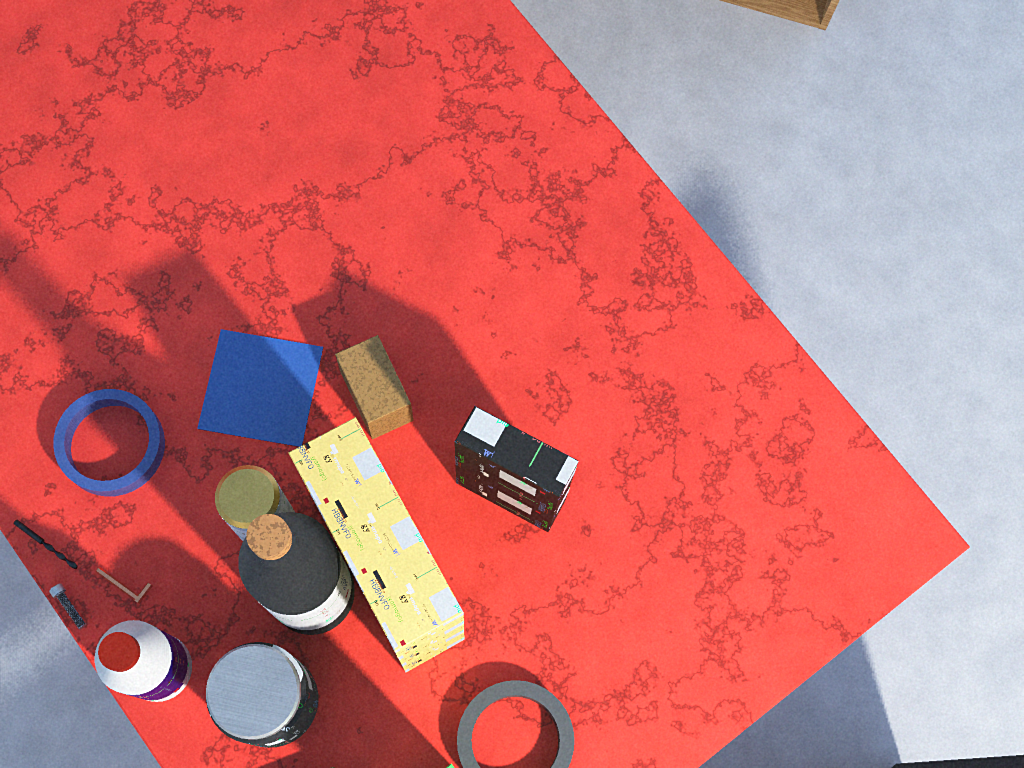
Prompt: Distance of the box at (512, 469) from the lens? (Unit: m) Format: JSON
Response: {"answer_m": 1.17}

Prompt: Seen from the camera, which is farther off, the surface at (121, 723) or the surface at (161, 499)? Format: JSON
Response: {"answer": "surface at (121, 723)"}

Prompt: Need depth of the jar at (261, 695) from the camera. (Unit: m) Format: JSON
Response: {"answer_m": 1.16}

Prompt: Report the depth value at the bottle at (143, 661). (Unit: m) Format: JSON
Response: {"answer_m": 1.16}

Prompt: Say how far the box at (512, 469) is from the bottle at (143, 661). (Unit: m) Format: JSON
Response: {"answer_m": 0.33}

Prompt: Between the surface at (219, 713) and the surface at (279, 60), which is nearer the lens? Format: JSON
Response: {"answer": "surface at (219, 713)"}

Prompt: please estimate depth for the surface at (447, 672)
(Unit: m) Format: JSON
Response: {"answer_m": 1.29}

